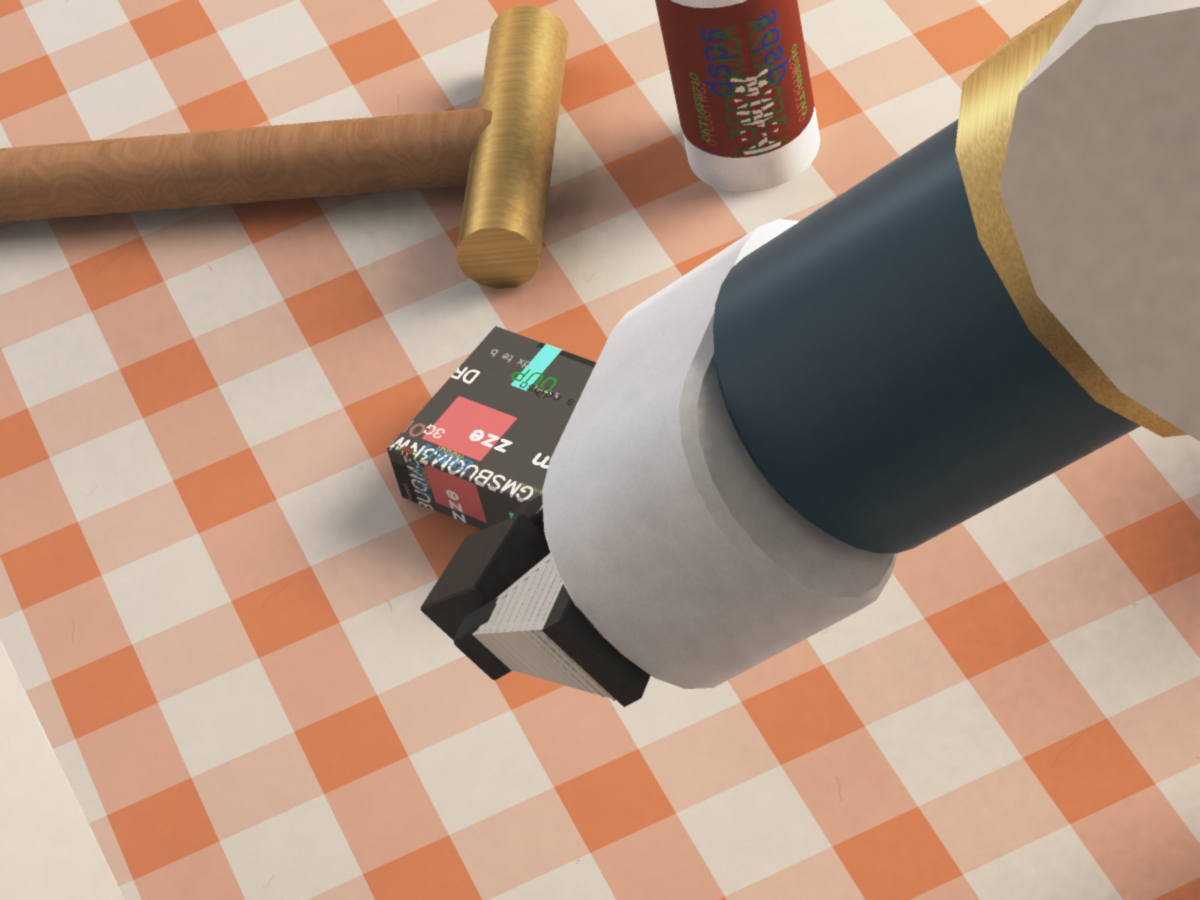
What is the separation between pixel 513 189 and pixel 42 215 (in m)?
0.17

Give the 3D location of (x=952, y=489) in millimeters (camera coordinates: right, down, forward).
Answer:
(65, 7, 588)

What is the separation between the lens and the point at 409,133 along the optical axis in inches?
41.32

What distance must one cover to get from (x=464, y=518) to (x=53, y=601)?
127mm

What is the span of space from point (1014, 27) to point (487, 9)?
0.615 feet

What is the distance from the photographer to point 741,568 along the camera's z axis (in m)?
0.59

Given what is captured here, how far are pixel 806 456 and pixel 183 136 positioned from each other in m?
0.52

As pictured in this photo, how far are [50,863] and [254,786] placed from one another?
106mm

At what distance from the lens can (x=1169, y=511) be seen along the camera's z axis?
0.91m

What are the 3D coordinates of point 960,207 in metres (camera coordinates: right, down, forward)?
(0.063, -0.042, 0.561)

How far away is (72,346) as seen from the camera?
1044mm

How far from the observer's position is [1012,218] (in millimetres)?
531

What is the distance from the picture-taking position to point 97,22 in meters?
1.16

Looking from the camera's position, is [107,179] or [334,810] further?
[107,179]

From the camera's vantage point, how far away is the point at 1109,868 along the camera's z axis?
834mm

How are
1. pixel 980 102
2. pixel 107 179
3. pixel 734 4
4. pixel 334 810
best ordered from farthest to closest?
pixel 107 179 → pixel 734 4 → pixel 334 810 → pixel 980 102

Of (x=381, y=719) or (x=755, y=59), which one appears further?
(x=755, y=59)

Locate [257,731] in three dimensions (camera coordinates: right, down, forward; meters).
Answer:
(-0.098, 0.081, 0.917)

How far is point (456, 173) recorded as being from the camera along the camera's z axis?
105.0 centimetres

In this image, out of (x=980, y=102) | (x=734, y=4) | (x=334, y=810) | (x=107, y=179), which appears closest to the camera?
(x=980, y=102)

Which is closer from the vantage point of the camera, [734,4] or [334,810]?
[334,810]

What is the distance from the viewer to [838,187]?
1032mm

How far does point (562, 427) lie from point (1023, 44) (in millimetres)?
404
